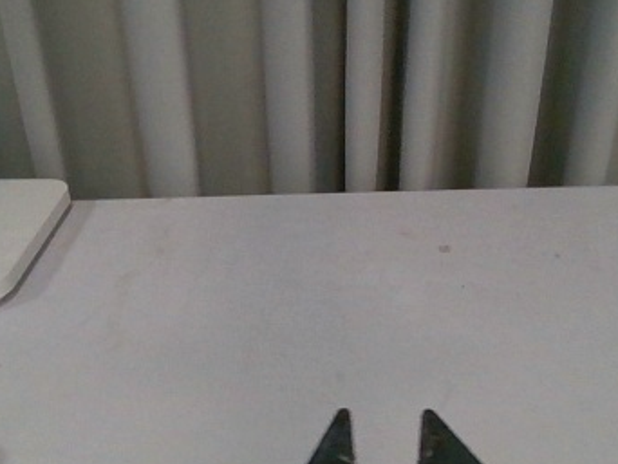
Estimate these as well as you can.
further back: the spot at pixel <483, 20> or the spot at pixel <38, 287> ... spot at pixel <483, 20>
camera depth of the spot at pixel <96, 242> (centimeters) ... 50.9
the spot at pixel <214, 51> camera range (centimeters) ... 57.6
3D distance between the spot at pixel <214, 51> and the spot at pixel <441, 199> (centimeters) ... 21.4
